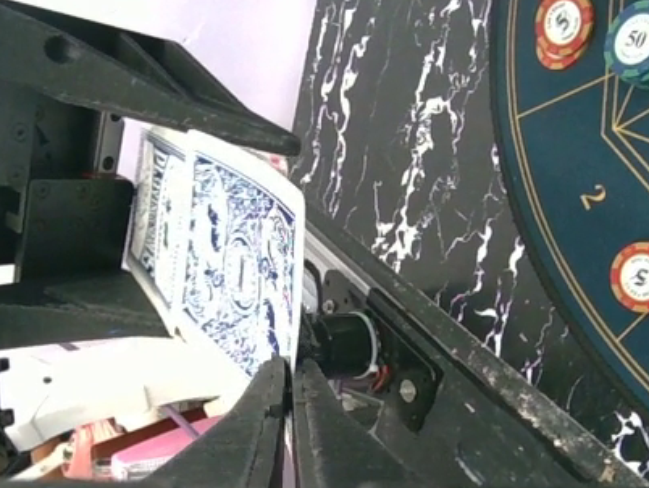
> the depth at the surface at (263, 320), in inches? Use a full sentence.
The surface at (263, 320) appears at a camera distance of 6.2in.
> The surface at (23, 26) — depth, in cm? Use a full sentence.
The estimated depth of the surface at (23, 26) from the camera is 18.6cm.
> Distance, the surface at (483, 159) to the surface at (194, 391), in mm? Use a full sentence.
As the crow flies, the surface at (483, 159) to the surface at (194, 391) is 299mm.
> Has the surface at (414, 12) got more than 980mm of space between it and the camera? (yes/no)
no
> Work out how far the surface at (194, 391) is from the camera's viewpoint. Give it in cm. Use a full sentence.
The surface at (194, 391) appears at a camera distance of 52.2cm.
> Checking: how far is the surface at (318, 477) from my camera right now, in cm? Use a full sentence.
The range from the camera to the surface at (318, 477) is 7.8cm.
